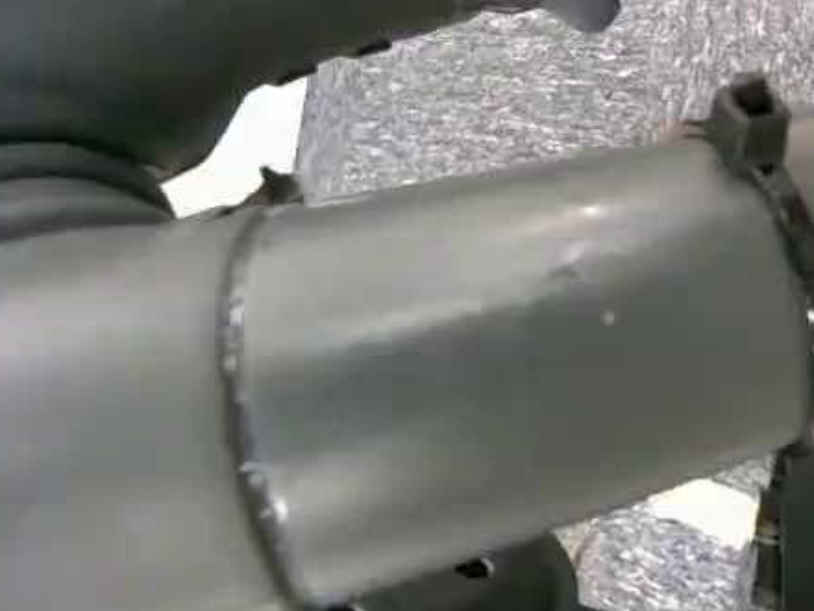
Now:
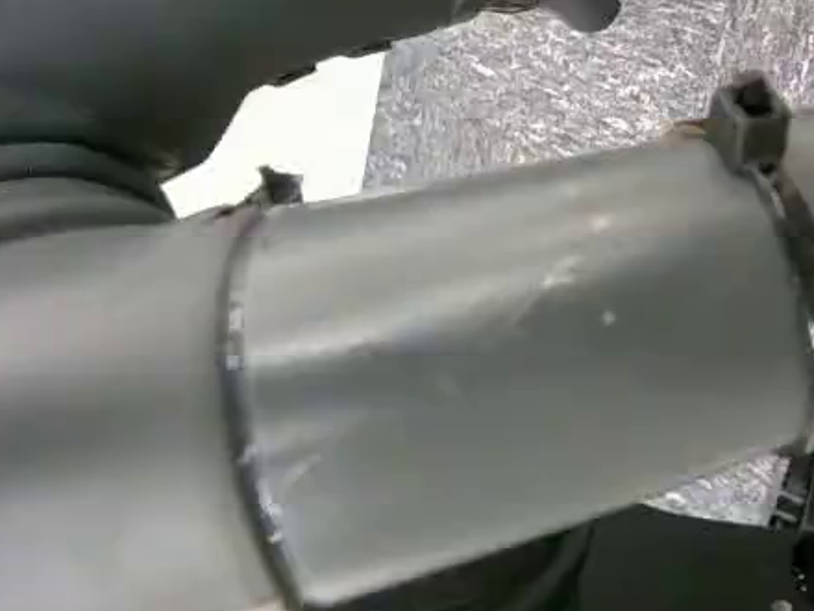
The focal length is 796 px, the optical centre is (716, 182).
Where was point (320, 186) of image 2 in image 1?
hidden
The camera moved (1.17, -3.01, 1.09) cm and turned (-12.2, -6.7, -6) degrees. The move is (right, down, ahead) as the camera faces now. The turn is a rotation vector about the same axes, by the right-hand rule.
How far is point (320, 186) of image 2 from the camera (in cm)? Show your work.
Same point in image 1: hidden, so can't triangulate
Depth by eye ≈ 118.8 cm
